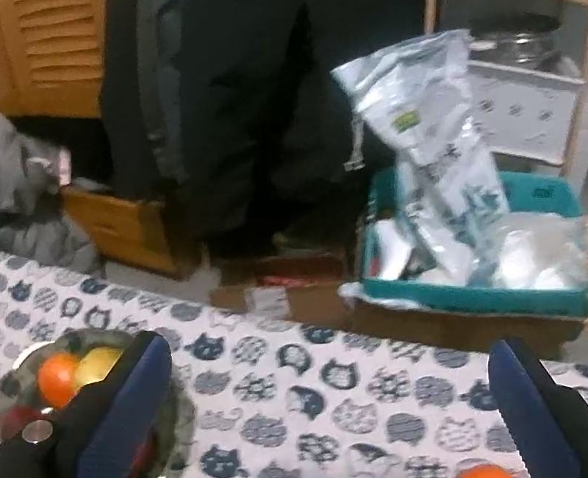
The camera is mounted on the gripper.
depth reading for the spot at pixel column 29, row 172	88.2 cm
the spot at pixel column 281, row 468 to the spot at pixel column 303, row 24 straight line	55.1 cm
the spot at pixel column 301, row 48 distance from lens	60.9 cm
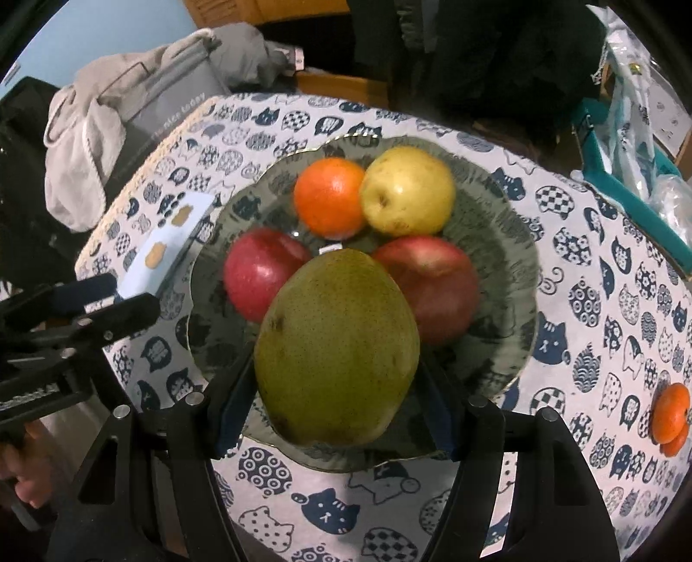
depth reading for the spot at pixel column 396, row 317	8.8 cm
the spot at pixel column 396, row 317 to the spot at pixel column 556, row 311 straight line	14.7 cm
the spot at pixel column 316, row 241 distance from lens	23.2 cm
